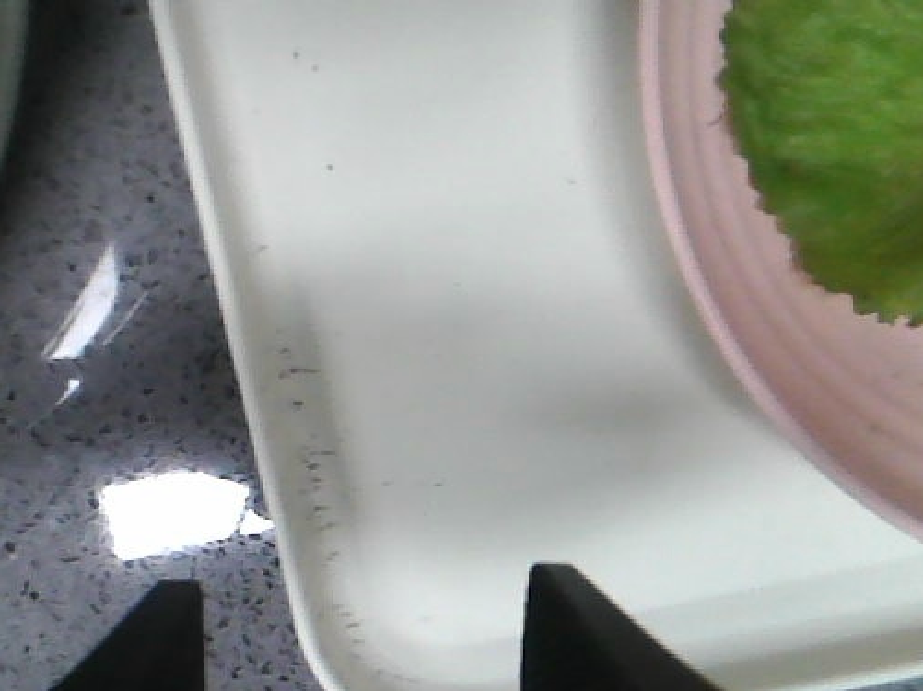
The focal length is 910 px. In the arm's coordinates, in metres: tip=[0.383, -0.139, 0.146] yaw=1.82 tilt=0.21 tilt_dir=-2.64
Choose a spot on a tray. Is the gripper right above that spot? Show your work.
Tray: at (487, 387)
Going straight down, the gripper lands at: (369, 494)
Offset right in the image ≈ 0.024 m
Offset up in the image ≈ 0.022 m
Image right, in the arm's axes = (cos(yaw), sin(yaw)) = (cos(1.82), sin(1.82)) = (-0.247, 0.969)
Image up, in the arm's axes = (-sin(yaw), cos(yaw)) = (-0.969, -0.247)
Move = offset right × image right + offset up × image up = 0.024 × (-0.247, 0.969) + 0.022 × (-0.969, -0.247) = (-0.027, 0.018) m
Goal = tip + move = (0.383, -0.139) + (-0.027, 0.018) = (0.356, -0.121) m
Distance to move = √((-0.027)² + 0.018²) = 0.032 m
Lined up (within 0.02 m)? 0.032 ≥ 0.02, so no
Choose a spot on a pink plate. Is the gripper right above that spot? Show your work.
Pink plate: at (868, 395)
Going straight down, the gripper lands at: (369, 494)
Offset right in the image ≈ 0.098 m
Offset up in the image ≈ 0.021 m
Image right, in the arm's axes = (cos(yaw), sin(yaw)) = (cos(1.82), sin(1.82)) = (-0.247, 0.969)
Image up, in the arm's axes = (-sin(yaw), cos(yaw)) = (-0.969, -0.247)
Move = offset right × image right + offset up × image up = 0.098 × (-0.247, 0.969) + 0.021 × (-0.969, -0.247) = (-0.045, 0.090) m
Goal = tip + move = (0.383, -0.139) + (-0.045, 0.090) = (0.338, -0.049) m
Distance to move = √((-0.045)² + 0.090²) = 0.101 m
Lined up (within 0.02 m)? 0.101 ≥ 0.02, so no
